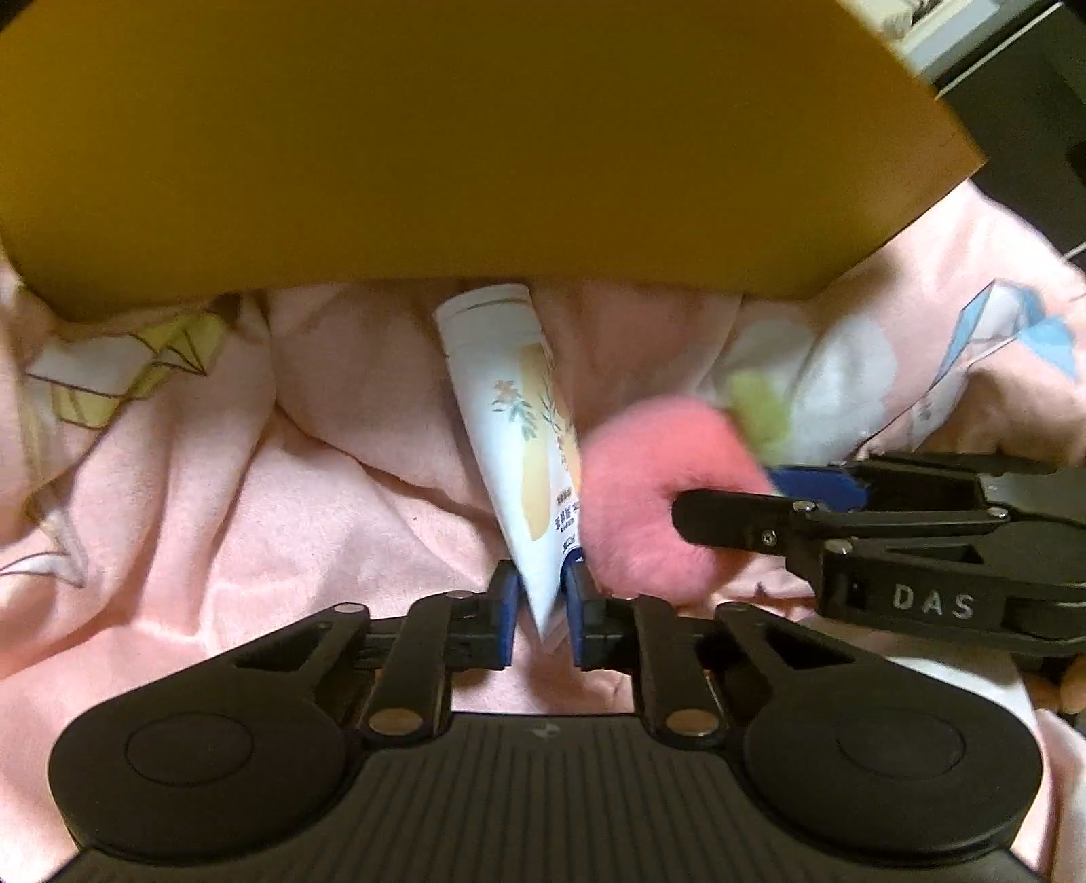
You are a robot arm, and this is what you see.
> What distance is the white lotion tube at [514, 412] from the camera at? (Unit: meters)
Approximately 0.137 meters.
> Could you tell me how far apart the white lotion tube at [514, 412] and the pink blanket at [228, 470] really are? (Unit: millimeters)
Approximately 81 millimeters.
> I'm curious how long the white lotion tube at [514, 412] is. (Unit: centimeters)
Approximately 8.1 centimeters.
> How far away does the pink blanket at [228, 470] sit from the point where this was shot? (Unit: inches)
Approximately 4.6 inches.
